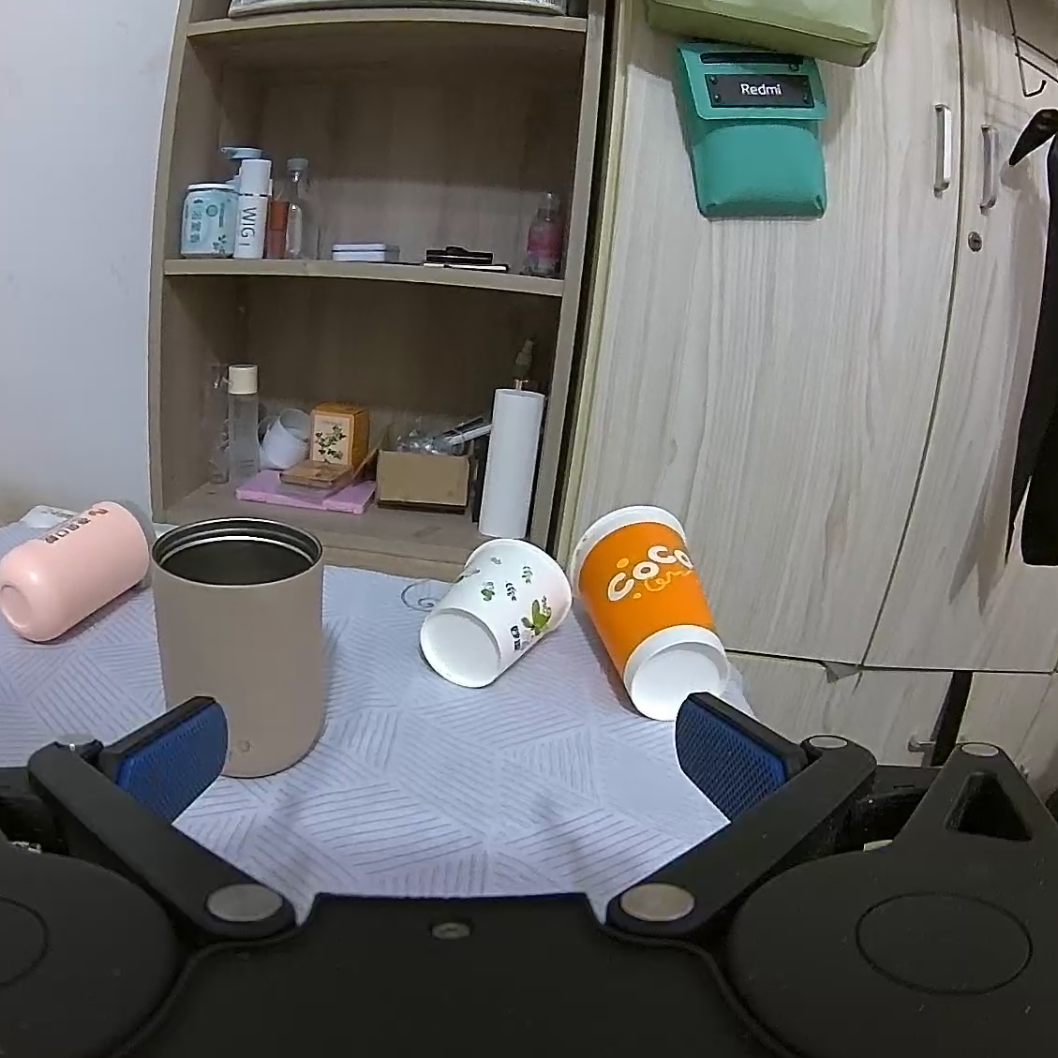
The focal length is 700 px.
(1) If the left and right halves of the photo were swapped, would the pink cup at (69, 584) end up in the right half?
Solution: yes
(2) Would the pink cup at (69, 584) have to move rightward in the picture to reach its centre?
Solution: yes
